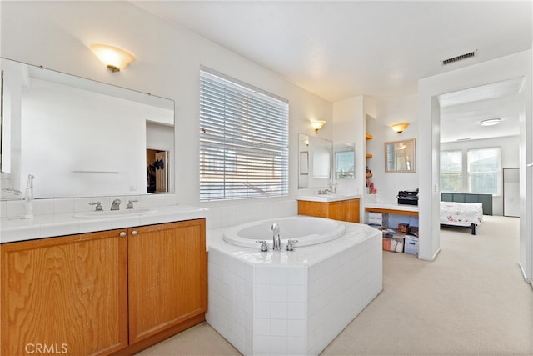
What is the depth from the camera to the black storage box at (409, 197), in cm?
383.6
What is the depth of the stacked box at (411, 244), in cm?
351.0
